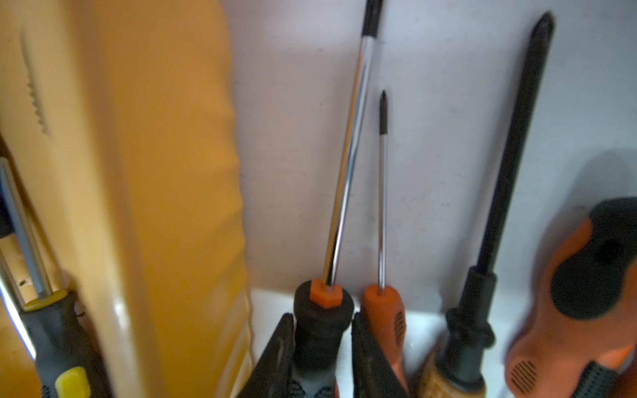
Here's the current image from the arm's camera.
I want to touch the screwdriver at [381, 304]. How should I move, in my own frame? No need to be exact. Don't use digits.
Answer: One inch to the right / zero inches up / zero inches back.
